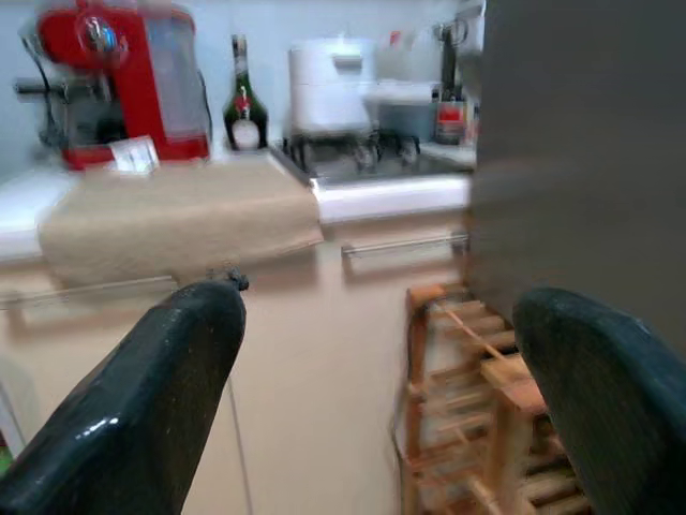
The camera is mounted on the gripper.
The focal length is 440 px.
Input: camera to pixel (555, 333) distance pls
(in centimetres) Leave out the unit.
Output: 8.4
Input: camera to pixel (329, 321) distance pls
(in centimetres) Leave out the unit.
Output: 66.9
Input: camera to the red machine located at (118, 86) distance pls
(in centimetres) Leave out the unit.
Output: 76.9
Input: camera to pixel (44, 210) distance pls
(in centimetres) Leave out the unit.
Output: 54.1
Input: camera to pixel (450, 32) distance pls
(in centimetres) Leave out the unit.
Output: 99.2
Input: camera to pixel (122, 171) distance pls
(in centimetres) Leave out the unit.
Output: 77.4
